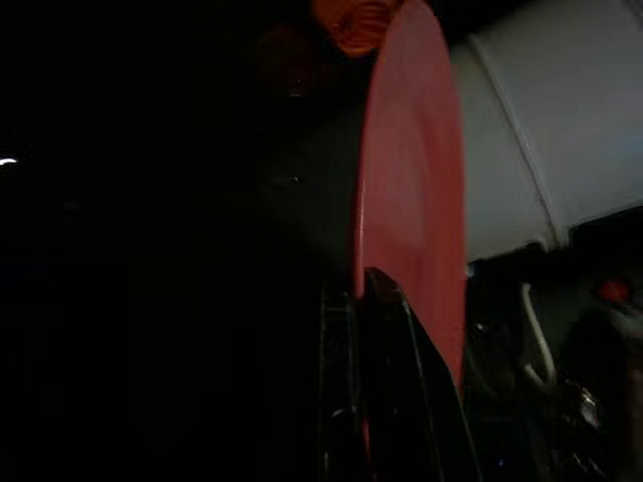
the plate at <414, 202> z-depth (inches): 7.8
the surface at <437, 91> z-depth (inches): 8.2
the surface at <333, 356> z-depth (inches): 2.8
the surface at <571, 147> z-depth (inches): 12.3
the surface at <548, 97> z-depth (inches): 12.2
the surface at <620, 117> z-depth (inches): 11.7
